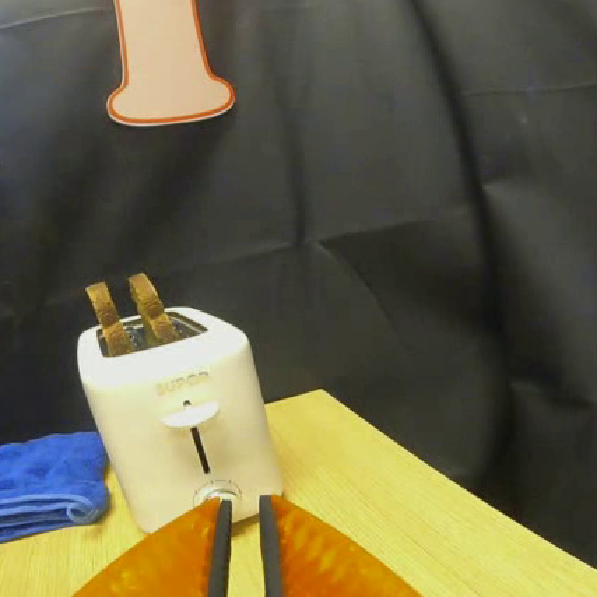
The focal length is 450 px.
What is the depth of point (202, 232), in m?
0.539
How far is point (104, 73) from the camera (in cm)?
45.9
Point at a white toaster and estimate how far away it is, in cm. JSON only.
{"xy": [172, 393], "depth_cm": 28.5}
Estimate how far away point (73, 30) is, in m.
0.429
